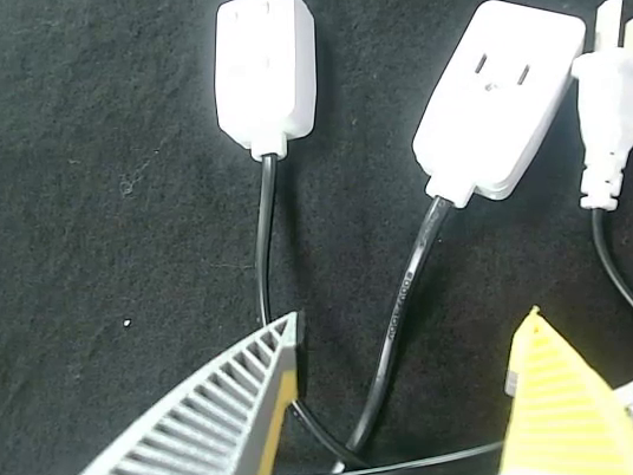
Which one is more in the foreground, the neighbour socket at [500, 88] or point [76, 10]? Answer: The neighbour socket at [500, 88] is nearer the lens.
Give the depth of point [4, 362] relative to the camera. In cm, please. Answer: Close to 20.0 cm.
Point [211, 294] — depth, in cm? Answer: Somewhere near 17.6 cm.
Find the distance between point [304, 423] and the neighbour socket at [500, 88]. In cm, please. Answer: My estimate is 10.4 cm.
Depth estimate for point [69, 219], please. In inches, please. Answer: Its depth is about 8.1 in.
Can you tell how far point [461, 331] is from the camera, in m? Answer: Around 0.146 m.
